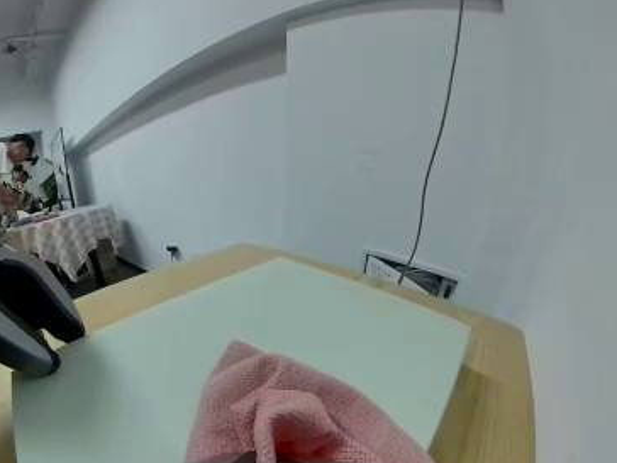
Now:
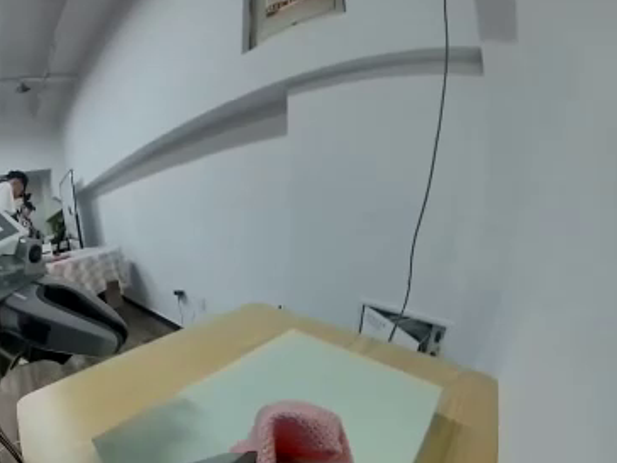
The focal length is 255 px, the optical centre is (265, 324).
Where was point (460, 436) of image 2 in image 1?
[488, 391]
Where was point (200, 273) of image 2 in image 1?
[194, 226]
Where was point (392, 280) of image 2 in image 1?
[400, 224]
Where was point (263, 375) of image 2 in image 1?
[238, 299]
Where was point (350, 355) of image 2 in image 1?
[351, 282]
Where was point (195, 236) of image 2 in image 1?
[188, 188]
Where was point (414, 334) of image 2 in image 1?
[423, 286]
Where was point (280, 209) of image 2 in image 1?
[278, 153]
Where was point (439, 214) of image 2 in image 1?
[454, 154]
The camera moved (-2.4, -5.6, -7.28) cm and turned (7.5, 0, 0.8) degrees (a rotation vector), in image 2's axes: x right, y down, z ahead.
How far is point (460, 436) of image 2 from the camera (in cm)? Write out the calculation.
In image 1: (488, 391)
Lens distortion: too large to triangulate
Estimated depth ≈ 27.4 cm
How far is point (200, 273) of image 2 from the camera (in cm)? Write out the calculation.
In image 1: (194, 226)
Lens distortion: small
Without the rotation = (194, 226) rotated by (-7.5, 0, -0.8) degrees = (196, 264)
Parallax in y = 264 - 273 = -9 px, too small to triangulate
Estimated depth ≈ 166.0 cm
